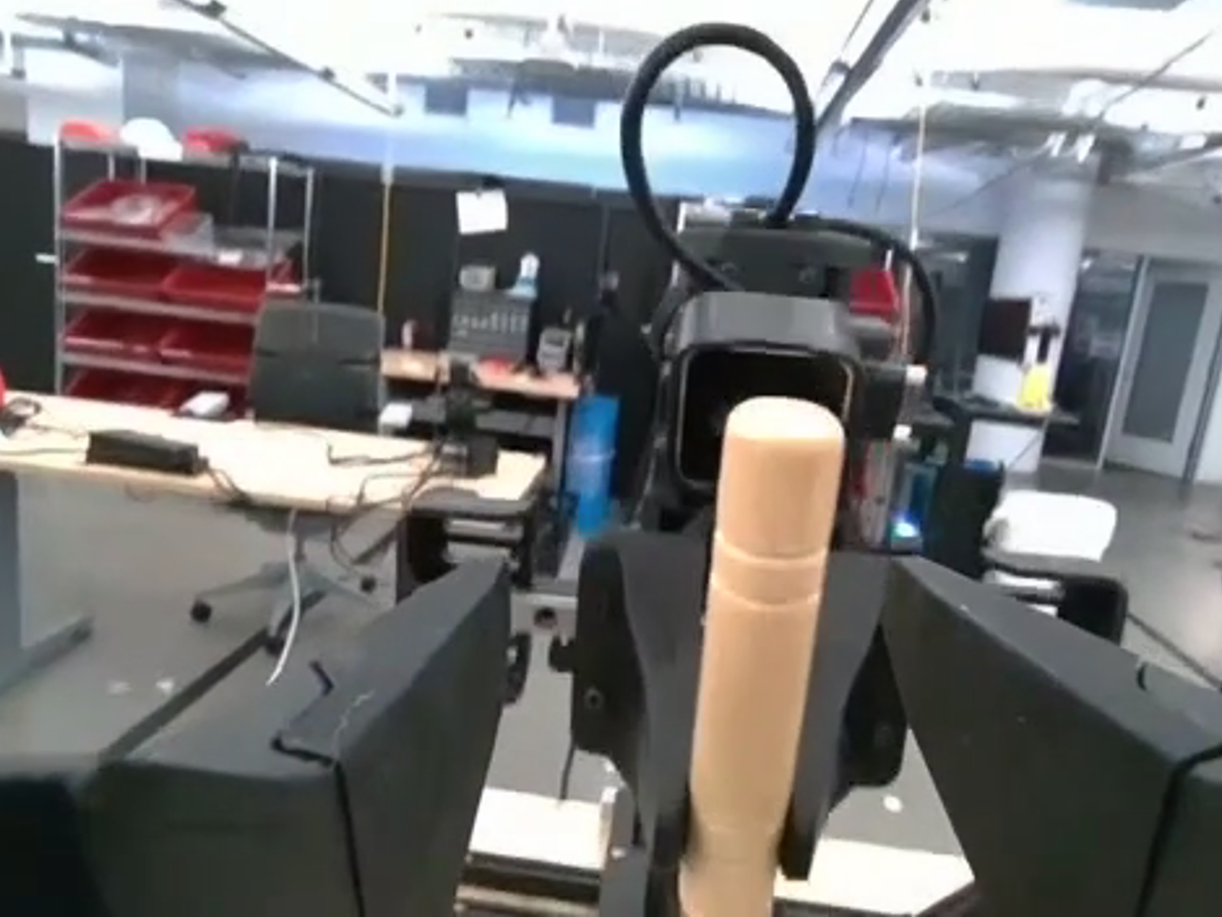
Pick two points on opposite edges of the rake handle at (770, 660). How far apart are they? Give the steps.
Actual size ≈ 1.6 cm
Opposite edges: (702, 653), (811, 665)
Apparent size = sqrt((811 - 702)^2 + (665 - 653)^2) = 110 px
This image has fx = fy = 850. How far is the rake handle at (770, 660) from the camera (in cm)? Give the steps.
Distance = focal length * actual size / apparent size = 850 * 1.6 / 110 = 12.4 cm
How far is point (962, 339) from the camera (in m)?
4.303
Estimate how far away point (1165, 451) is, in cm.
526.9
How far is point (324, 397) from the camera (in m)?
3.146
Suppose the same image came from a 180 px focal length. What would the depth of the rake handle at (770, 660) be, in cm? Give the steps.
Distance = focal length * actual size / apparent size = 180 * 1.6 / 110 = 2.6 cm
